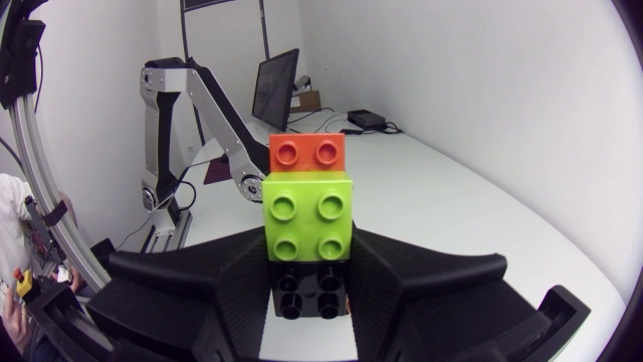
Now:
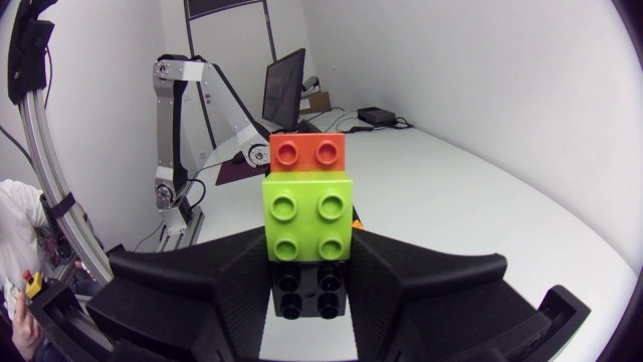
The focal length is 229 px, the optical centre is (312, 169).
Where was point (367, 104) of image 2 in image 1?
[357, 106]
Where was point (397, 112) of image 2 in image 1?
[387, 116]
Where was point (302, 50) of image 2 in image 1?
[296, 50]
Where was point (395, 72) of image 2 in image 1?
[388, 77]
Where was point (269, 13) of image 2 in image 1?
[264, 8]
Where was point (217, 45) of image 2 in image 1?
[211, 38]
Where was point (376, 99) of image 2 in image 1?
[366, 101]
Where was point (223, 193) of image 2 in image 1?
[212, 193]
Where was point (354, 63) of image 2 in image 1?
[346, 65]
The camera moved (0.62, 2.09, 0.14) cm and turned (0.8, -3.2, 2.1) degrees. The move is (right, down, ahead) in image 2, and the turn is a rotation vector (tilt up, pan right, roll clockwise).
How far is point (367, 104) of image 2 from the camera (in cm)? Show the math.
In image 1: (357, 106)
Lens distortion: small
Corrected for the turn = (357, 106) rotated by (-0.8, 3.2, -2.1) degrees = (368, 107)
Shift in y = 107 - 104 = 3 px, too small to triangulate
Depth ≈ 147.1 cm
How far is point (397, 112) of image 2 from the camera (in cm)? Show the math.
In image 1: (387, 116)
Lens distortion: small
Corrected for the turn = (387, 116) rotated by (-0.8, 3.2, -2.1) degrees = (399, 115)
Shift in y = 115 - 112 = 3 px, too small to triangulate
Depth ≈ 112.1 cm
